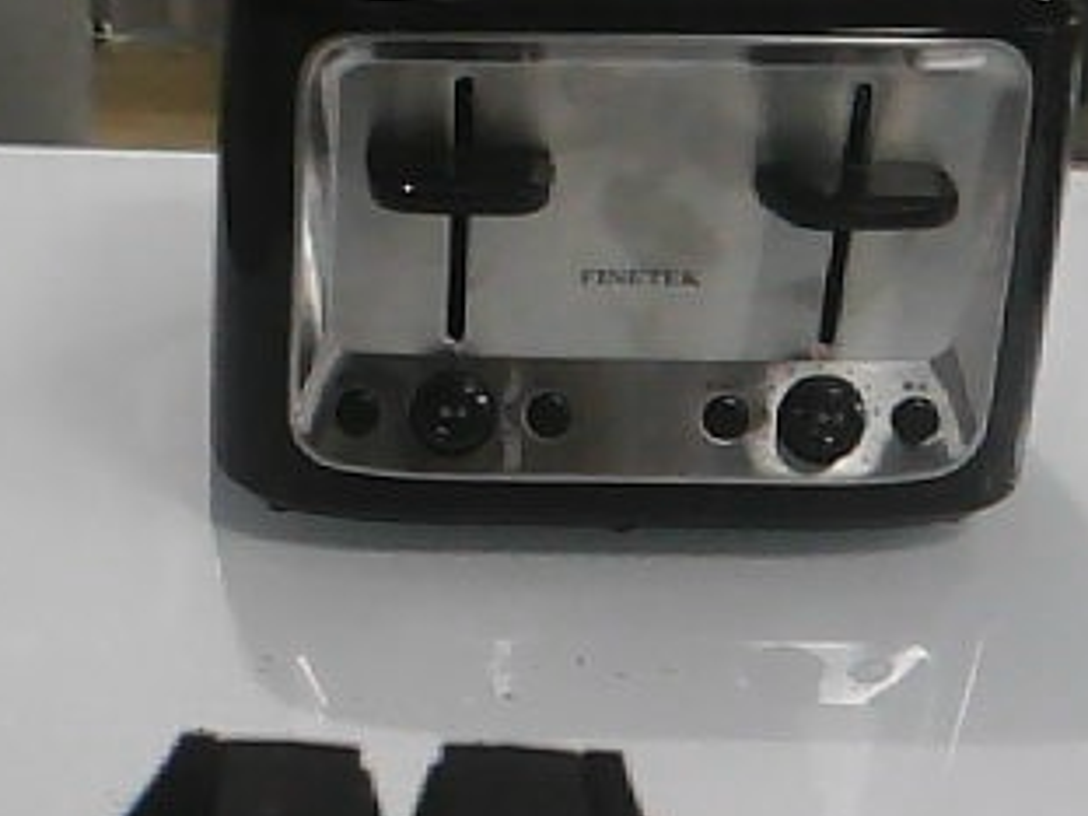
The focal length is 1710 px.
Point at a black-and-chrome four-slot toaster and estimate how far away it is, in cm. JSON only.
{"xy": [645, 180], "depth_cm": 50.2}
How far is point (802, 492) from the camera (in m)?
0.536
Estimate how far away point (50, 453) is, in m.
0.603
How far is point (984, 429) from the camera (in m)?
0.536
